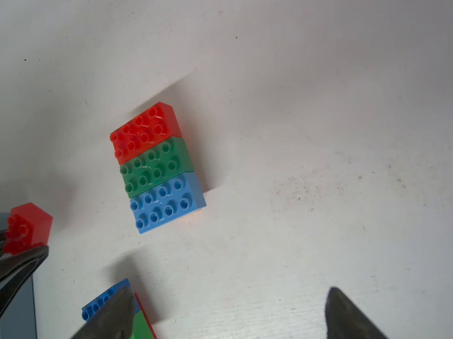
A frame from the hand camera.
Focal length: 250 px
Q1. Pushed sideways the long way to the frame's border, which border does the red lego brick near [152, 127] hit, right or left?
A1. right

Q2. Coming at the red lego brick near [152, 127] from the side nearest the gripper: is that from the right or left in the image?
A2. right

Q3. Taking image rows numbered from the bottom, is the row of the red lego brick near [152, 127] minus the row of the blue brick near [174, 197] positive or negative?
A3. positive

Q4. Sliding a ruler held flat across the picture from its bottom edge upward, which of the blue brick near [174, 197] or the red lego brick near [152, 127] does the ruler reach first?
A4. the blue brick

